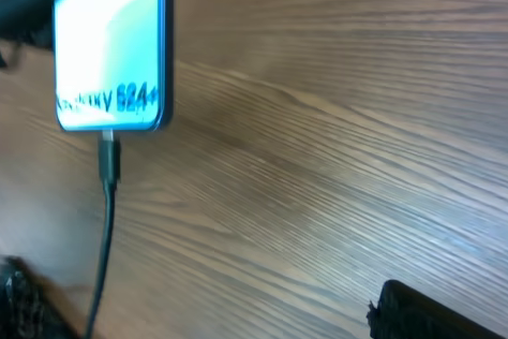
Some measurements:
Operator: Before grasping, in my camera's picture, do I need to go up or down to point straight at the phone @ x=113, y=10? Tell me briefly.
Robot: Up, as the camera sees it.
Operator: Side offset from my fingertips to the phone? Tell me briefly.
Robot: Just about 1.7 inches to the left.
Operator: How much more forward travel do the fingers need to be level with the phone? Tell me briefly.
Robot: 3.5 inches forward.
